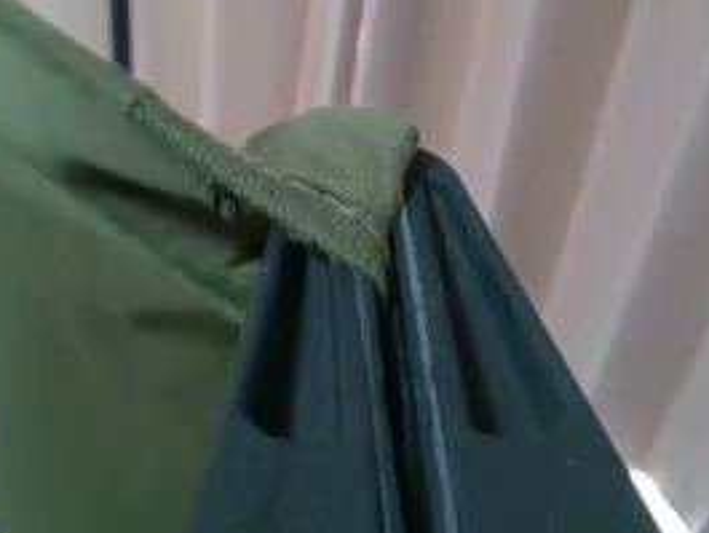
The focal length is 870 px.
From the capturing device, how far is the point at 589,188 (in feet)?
3.08

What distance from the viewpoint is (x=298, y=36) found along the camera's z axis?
1002mm

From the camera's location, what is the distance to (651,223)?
3.025 feet

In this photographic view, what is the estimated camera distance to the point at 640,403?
1.05 meters

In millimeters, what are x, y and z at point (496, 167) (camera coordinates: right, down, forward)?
(151, -108, 949)

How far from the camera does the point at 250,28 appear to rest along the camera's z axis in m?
1.01

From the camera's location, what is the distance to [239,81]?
1065 mm

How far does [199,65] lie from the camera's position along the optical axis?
107.8 cm

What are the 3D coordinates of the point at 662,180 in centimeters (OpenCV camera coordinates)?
(30.5, -8.7, 89.0)

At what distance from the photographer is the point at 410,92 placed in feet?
3.16

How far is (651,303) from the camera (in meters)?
0.97
